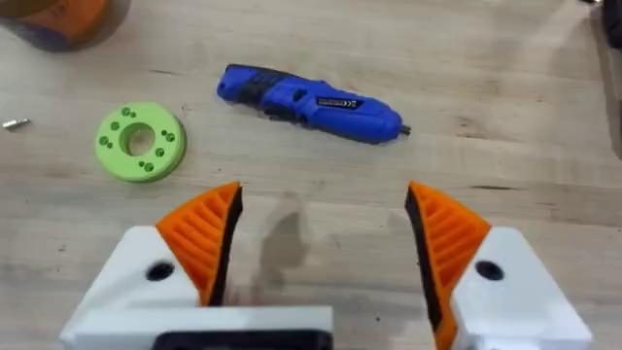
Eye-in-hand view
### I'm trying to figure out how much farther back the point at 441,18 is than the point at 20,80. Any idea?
about 0.078 meters

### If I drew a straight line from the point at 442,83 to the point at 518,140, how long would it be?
about 0.117 meters

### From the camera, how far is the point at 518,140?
about 0.439 meters

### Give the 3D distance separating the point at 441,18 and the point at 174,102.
about 0.340 meters

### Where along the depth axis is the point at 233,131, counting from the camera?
about 0.395 meters

